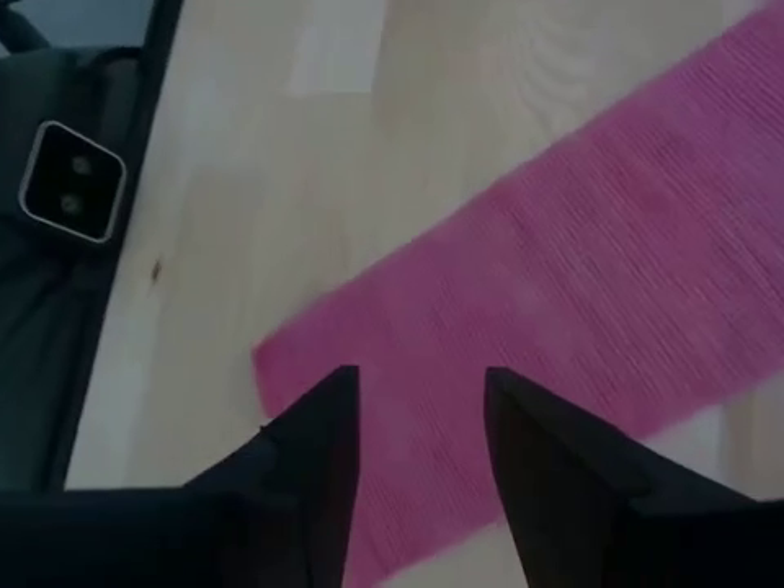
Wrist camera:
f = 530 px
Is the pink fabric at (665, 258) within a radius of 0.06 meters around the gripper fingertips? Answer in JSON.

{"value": false}

